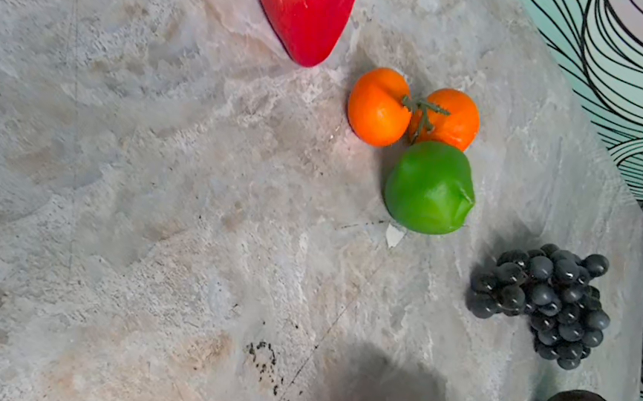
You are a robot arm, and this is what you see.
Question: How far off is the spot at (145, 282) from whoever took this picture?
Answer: 0.209 m

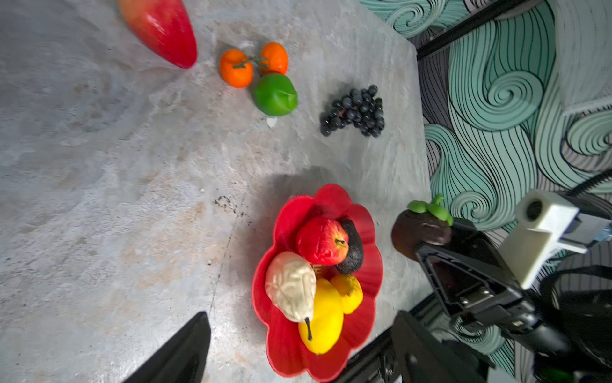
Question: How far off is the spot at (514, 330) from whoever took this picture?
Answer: 0.239 m

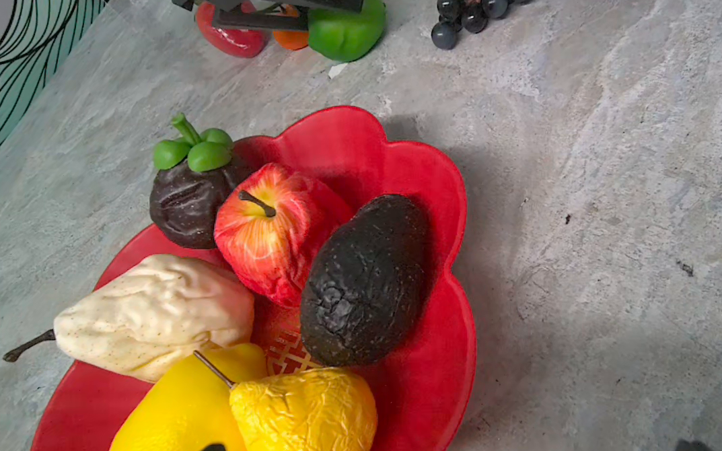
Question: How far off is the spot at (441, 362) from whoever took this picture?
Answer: 0.195 m

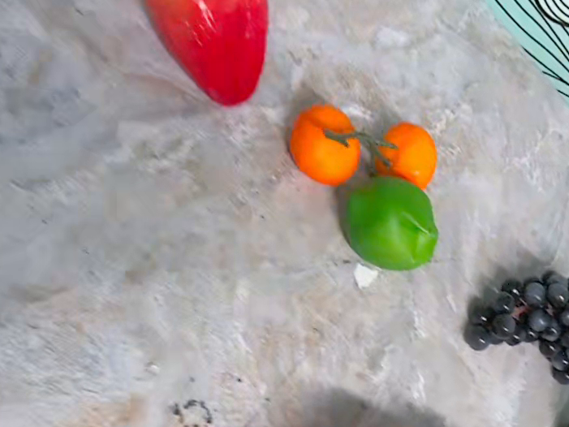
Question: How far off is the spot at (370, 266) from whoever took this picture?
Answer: 0.362 m

